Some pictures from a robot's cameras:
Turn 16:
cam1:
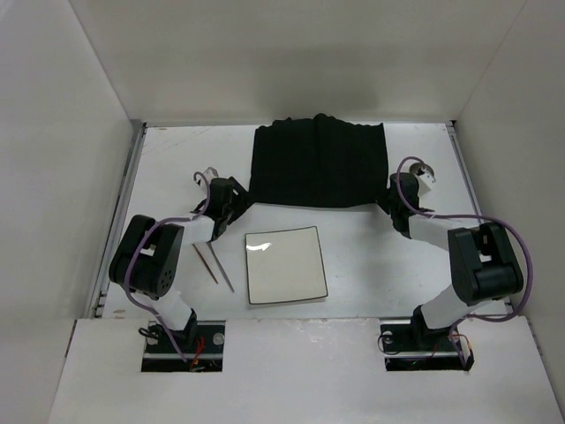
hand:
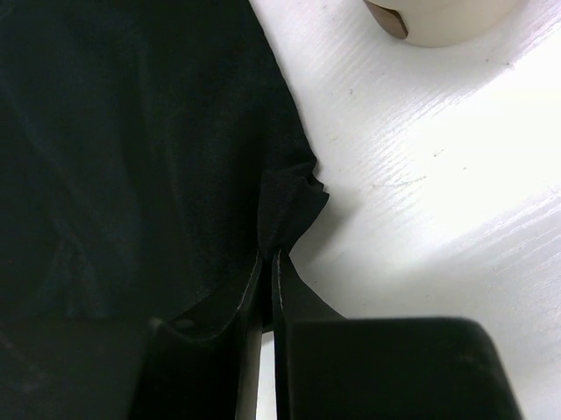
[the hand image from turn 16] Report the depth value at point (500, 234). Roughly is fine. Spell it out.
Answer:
Six inches
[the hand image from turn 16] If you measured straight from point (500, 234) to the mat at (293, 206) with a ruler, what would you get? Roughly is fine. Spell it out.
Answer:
Three inches
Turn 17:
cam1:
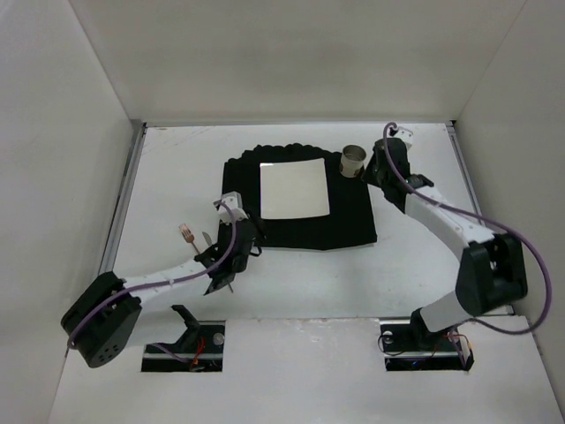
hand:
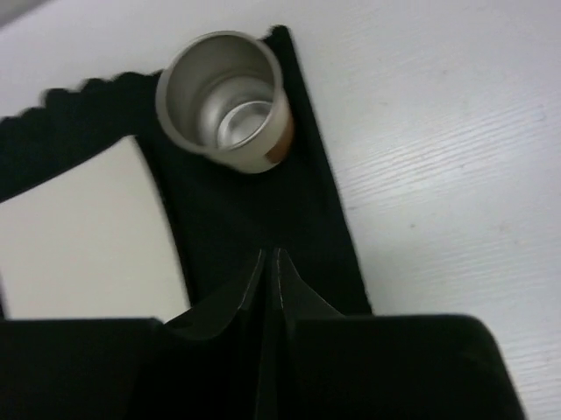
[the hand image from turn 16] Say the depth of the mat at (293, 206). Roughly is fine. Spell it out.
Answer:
Six inches
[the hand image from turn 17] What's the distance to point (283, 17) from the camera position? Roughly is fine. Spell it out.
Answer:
Eleven inches
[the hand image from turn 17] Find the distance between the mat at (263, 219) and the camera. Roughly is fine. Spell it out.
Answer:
Eleven inches
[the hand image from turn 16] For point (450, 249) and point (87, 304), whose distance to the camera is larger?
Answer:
Point (87, 304)
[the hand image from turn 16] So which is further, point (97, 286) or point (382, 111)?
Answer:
Point (97, 286)
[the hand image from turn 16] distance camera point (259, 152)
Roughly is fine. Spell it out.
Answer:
Eight inches
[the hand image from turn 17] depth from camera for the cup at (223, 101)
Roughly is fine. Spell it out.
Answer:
Ten inches
